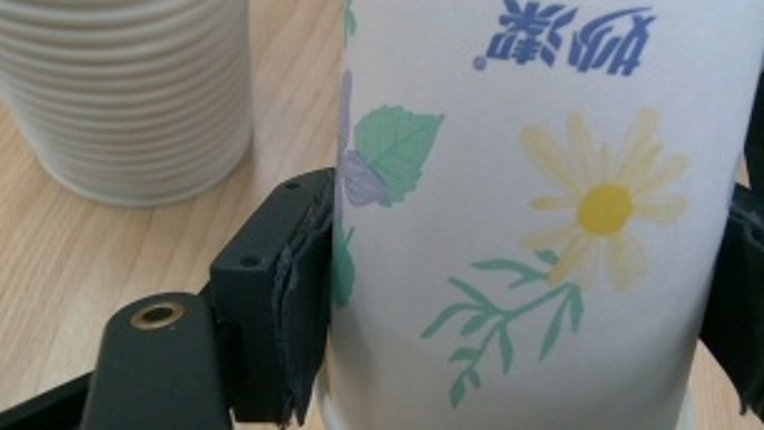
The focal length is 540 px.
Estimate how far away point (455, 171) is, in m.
0.064
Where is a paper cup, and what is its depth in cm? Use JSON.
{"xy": [545, 211], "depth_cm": 6.4}
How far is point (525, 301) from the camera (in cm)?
6.8
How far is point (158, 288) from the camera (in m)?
0.171
